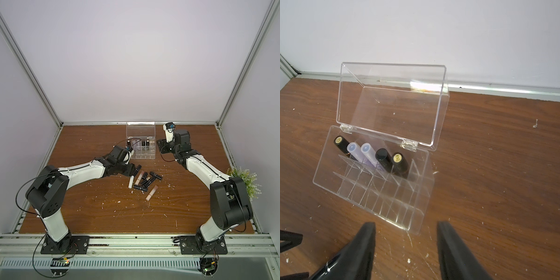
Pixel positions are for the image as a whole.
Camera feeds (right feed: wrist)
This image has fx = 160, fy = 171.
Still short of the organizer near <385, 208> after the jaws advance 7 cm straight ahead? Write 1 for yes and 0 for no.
1
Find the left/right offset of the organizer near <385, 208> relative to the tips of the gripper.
24 mm to the left
